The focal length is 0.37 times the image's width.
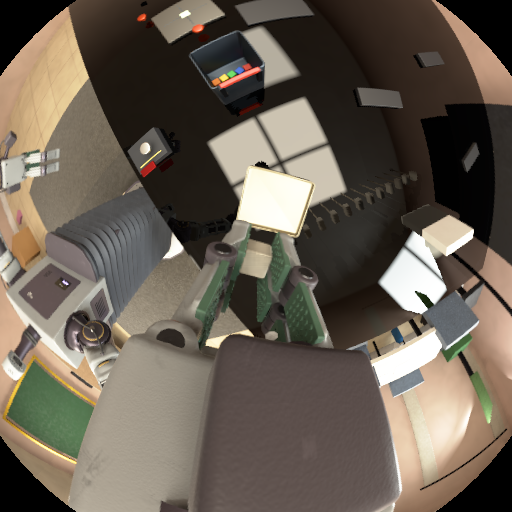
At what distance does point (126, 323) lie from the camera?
2112mm

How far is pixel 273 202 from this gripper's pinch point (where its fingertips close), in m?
0.453

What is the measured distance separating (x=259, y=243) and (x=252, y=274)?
0.024 meters

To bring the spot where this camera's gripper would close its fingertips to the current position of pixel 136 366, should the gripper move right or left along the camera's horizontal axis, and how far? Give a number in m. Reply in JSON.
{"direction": "left", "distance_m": 0.026}

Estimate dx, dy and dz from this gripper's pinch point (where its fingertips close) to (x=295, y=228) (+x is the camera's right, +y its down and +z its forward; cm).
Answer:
(12.9, -9.6, 45.6)

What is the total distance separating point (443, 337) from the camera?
34.66 inches

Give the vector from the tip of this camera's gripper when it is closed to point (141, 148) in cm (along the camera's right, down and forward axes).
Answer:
(-32.9, -31.8, 27.6)

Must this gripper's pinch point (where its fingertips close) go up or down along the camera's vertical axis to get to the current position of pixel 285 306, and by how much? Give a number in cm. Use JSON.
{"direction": "down", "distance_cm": 2.0}

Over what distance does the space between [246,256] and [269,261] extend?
16mm

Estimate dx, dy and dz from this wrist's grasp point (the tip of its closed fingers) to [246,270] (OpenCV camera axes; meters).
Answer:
(-0.005, 0.002, -0.002)

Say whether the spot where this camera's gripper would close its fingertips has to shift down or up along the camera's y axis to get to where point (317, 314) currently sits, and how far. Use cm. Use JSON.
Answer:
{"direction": "down", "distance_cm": 1.7}

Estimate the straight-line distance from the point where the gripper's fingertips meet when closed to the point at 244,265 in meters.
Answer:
0.008

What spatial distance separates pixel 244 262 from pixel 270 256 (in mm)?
18

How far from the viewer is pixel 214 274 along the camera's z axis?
0.076 m

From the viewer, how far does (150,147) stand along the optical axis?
0.417 metres

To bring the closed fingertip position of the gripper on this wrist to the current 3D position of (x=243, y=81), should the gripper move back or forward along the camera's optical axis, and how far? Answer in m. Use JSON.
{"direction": "forward", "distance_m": 0.161}

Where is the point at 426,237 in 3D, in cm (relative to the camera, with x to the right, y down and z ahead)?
(70.0, -7.6, 54.8)

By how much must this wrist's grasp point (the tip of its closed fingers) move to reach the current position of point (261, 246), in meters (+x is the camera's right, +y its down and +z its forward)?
(0.006, -0.015, 0.002)

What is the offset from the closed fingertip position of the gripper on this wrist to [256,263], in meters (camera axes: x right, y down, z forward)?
(0.002, -0.003, -0.005)

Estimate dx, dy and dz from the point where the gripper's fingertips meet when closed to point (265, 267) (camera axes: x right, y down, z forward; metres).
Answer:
(0.008, 0.000, -0.003)
